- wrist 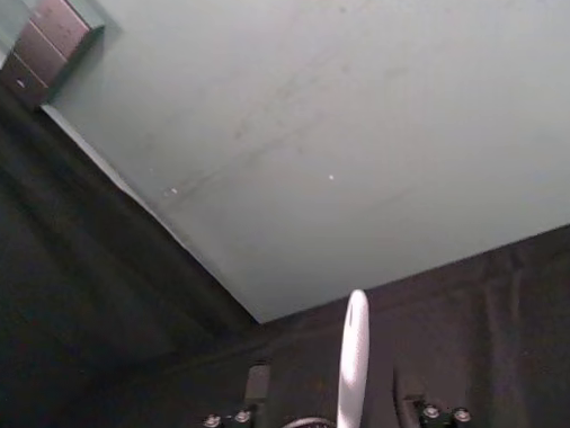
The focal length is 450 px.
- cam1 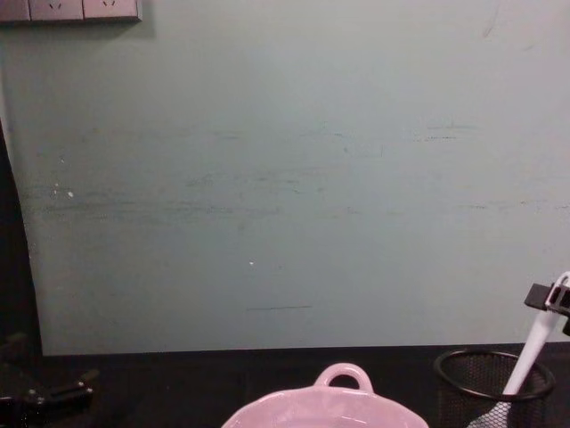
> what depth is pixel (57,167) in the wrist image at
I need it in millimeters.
The z-distance from the camera to pixel (57,167) in the wrist image is 915 millimetres.
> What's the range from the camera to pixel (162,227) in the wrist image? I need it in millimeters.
Along the camera's viewing axis, pixel (162,227) in the wrist image is 990 millimetres out.
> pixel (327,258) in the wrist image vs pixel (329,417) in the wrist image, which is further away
Between pixel (327,258) in the wrist image and pixel (329,417) in the wrist image, the greater distance from the camera belongs to pixel (327,258) in the wrist image.
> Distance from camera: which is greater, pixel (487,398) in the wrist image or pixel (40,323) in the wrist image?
Of the two, pixel (487,398) in the wrist image and pixel (40,323) in the wrist image, the farther is pixel (40,323) in the wrist image.
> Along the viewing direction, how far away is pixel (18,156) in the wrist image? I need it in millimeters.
Pixel (18,156) in the wrist image is at a depth of 891 millimetres.
